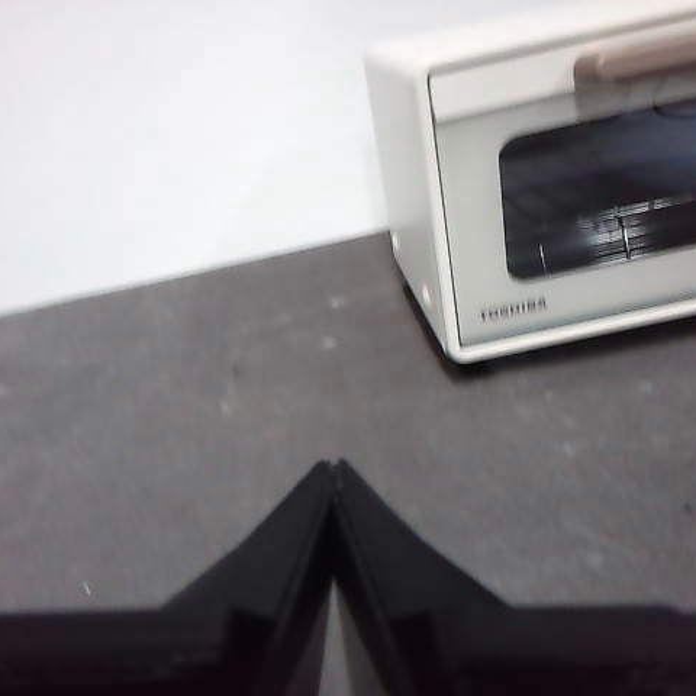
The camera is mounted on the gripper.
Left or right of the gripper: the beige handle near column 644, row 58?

I'd say right.

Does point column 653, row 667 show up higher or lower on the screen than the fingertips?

In the camera image, point column 653, row 667 appears lower than the fingertips.

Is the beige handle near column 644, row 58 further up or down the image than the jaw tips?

In the image, the beige handle near column 644, row 58 appears further up.

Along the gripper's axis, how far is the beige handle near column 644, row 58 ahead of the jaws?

0.238m more.

